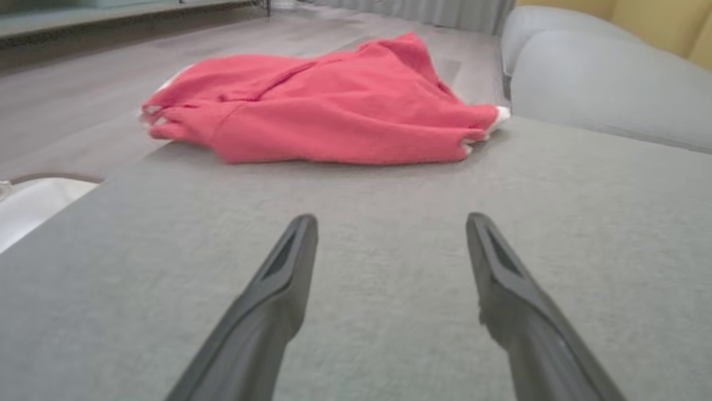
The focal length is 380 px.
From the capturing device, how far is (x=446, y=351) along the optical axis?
17.6 centimetres

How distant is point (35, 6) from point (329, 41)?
142.8cm

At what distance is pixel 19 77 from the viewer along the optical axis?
1.449 m

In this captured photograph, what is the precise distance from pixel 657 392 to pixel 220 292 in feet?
0.700

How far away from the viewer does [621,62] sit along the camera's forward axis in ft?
2.938

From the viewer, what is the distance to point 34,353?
0.583 feet

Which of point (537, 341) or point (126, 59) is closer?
point (537, 341)

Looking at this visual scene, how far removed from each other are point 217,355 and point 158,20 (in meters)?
2.859

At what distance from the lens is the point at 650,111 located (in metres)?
0.603

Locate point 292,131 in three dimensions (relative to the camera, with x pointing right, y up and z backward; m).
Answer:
(-0.047, 0.051, -0.291)

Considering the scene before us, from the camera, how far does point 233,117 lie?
295 mm

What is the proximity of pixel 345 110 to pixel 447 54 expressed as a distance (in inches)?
96.74

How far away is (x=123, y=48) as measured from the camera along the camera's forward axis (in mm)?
1876

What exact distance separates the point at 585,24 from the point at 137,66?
77.81 inches

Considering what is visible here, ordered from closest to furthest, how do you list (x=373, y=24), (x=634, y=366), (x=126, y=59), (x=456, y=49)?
(x=634, y=366) → (x=126, y=59) → (x=456, y=49) → (x=373, y=24)

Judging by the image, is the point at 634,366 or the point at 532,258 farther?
the point at 532,258

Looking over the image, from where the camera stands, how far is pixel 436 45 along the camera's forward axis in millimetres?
2656

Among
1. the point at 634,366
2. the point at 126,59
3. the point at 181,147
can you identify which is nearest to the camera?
the point at 634,366

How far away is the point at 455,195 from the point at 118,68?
1.791m

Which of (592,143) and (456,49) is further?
(456,49)

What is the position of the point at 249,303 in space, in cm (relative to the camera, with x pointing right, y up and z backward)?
(-2.1, -2.1, -7.9)

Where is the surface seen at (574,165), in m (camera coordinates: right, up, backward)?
(0.193, 0.031, -0.321)

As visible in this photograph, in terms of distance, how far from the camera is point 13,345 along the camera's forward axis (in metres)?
0.181
